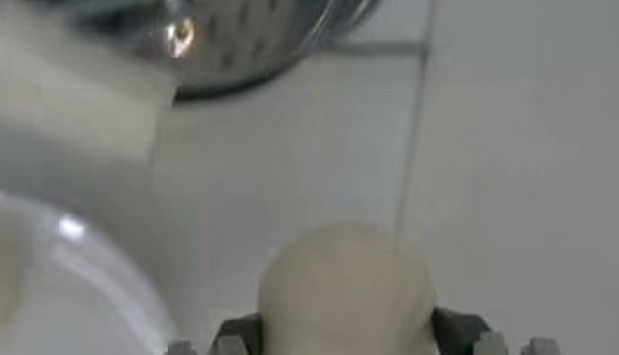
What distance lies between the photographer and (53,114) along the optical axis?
0.872 feet

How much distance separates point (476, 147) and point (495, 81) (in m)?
0.087

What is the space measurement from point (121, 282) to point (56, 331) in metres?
0.056

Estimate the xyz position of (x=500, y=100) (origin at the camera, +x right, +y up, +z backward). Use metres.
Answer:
(0.226, 0.090, -0.676)

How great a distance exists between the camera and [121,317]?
0.440 metres

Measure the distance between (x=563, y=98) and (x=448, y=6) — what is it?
0.206m

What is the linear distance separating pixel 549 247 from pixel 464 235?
0.141 meters

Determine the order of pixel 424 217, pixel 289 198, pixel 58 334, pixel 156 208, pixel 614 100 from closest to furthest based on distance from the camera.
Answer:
pixel 58 334 < pixel 156 208 < pixel 289 198 < pixel 424 217 < pixel 614 100

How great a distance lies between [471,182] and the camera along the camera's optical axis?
645mm

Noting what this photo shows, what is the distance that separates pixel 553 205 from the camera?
704 mm

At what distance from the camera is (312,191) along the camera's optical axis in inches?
21.67

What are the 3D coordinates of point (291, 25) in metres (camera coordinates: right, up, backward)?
(-0.012, 0.100, -0.383)

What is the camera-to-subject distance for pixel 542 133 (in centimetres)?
70.3

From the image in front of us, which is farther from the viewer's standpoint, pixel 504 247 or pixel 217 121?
pixel 504 247

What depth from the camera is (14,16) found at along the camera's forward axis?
260 mm

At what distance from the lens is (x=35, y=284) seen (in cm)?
41.9

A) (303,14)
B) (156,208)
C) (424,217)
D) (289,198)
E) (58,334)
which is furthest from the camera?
(424,217)

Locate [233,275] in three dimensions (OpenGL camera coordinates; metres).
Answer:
(-0.066, -0.085, -0.502)

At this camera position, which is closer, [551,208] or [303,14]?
[303,14]

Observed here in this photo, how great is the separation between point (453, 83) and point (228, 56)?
0.351 metres

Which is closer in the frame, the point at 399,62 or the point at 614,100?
the point at 399,62

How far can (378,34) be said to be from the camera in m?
0.608

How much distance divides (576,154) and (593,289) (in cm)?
17.6
